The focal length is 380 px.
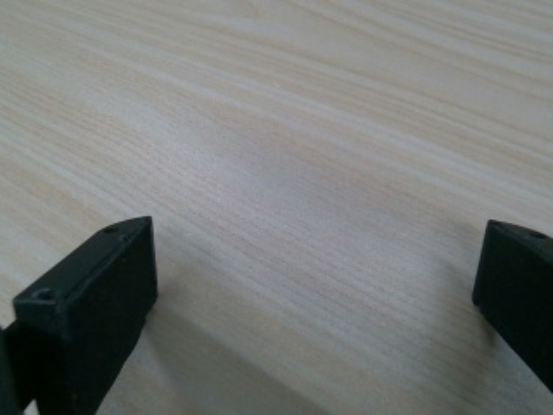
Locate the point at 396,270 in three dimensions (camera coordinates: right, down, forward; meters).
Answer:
(0.034, 0.018, 0.106)

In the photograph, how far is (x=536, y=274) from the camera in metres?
0.069

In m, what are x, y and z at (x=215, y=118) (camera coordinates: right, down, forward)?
(-0.021, -0.031, 0.132)

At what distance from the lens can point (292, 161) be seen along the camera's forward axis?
0.123 metres

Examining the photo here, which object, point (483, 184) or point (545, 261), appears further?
point (483, 184)

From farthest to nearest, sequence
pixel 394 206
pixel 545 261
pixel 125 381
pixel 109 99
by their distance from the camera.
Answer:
1. pixel 109 99
2. pixel 394 206
3. pixel 125 381
4. pixel 545 261

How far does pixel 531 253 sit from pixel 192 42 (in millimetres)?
136

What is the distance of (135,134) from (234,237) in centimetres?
5.3

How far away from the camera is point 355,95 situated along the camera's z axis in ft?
0.446

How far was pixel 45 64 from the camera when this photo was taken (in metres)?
0.145

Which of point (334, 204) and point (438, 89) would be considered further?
point (438, 89)

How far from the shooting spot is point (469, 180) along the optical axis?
11.9 cm

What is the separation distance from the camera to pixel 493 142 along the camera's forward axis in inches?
4.95

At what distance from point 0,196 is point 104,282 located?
82mm

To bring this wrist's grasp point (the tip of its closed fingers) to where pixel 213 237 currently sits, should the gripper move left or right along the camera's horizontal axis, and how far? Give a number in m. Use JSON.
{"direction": "left", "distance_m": 0.028}

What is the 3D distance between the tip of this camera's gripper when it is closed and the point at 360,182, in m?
0.024

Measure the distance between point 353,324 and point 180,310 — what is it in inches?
1.83

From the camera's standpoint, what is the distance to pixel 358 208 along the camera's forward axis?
115 mm

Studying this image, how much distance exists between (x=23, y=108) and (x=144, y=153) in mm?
51

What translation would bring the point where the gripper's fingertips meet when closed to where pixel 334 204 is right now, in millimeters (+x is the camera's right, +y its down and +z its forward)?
(9, -7, 3)

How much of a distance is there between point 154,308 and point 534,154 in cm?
12.9

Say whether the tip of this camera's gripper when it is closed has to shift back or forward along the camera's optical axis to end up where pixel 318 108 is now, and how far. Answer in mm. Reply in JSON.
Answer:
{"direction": "forward", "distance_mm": 21}

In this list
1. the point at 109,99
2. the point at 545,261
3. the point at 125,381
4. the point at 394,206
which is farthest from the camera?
the point at 109,99

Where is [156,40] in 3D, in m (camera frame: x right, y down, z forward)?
(-0.048, -0.067, 0.151)

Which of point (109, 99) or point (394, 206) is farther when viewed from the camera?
point (109, 99)

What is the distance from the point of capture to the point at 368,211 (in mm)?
114

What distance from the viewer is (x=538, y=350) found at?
6.9cm
